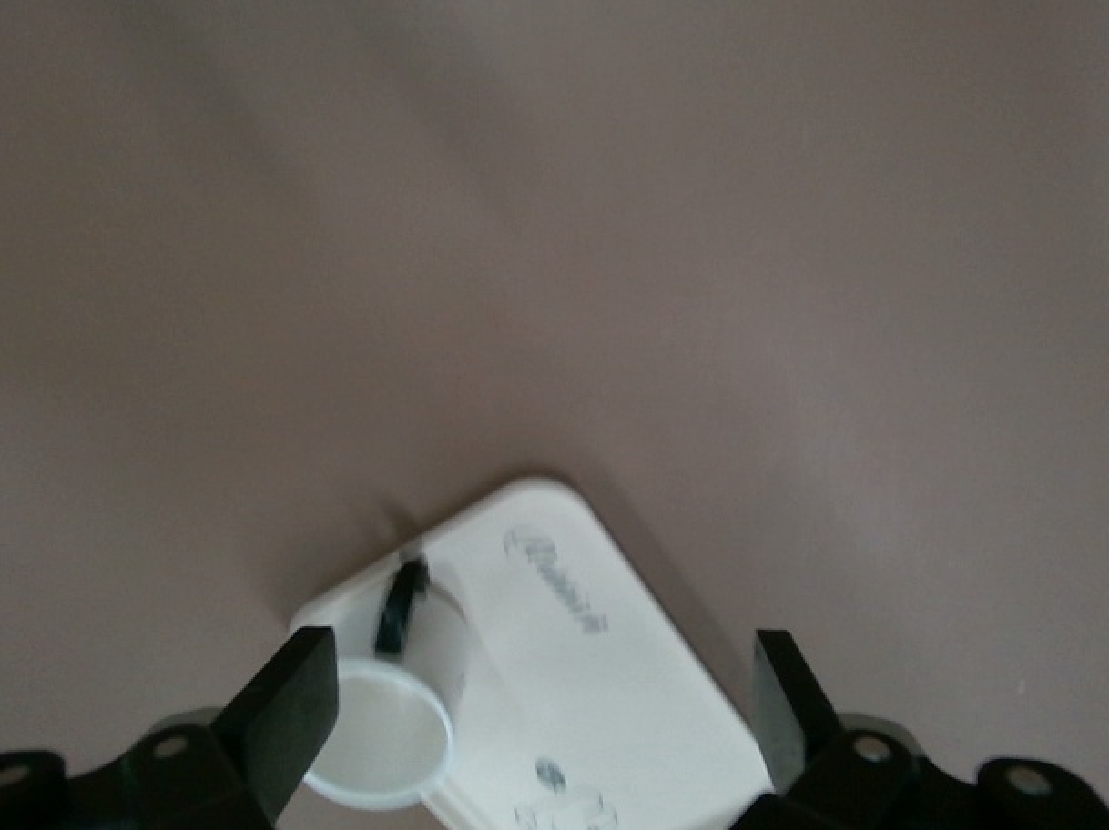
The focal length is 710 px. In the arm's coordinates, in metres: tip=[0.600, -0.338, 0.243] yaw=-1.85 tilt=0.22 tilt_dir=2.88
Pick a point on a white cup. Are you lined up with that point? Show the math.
White cup: at (386, 756)
Where the gripper would land: (567, 376)
Error right in the image ≈ -0.112 m
Error up in the image ≈ -0.214 m
Image right, in the arm's axes = (cos(yaw), sin(yaw)) = (cos(-1.85), sin(-1.85)) = (-0.276, -0.961)
Image up, in the arm's axes = (-sin(yaw), cos(yaw)) = (0.961, -0.276)
Move = error right × image right + error up × image up = -0.112 × (-0.276, -0.961) + (-0.214) × (0.961, -0.276) = (-0.175, 0.167) m
Goal = tip + move = (0.600, -0.338) + (-0.175, 0.167) = (0.425, -0.171) m
Length of the move = √((-0.175)² + 0.167²) = 0.242 m
Lined up (within 0.02 m)? 0.242 ≥ 0.02, so no
